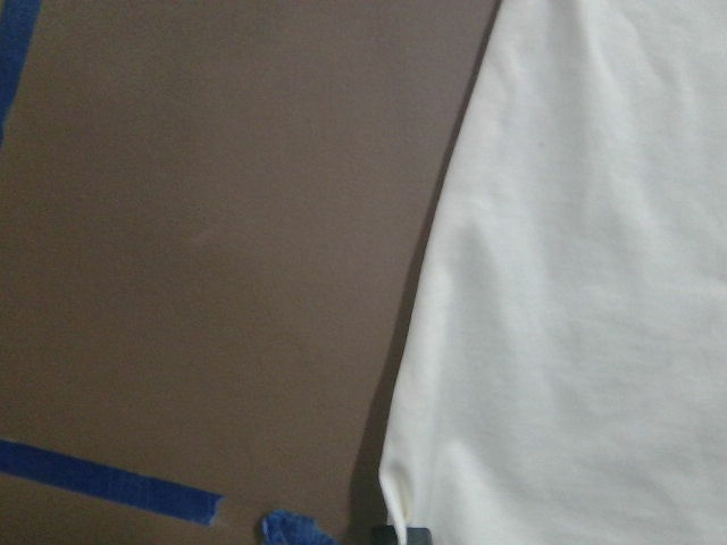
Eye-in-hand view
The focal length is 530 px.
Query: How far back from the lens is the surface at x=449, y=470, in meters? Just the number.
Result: 0.186
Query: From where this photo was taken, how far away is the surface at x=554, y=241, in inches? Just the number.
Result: 7.7
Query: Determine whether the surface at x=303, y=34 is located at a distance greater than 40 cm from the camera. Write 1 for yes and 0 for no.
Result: 0
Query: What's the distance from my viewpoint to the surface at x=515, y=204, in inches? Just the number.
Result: 7.6
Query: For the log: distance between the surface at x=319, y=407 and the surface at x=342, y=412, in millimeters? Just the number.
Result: 8
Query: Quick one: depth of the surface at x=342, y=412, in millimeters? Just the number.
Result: 184
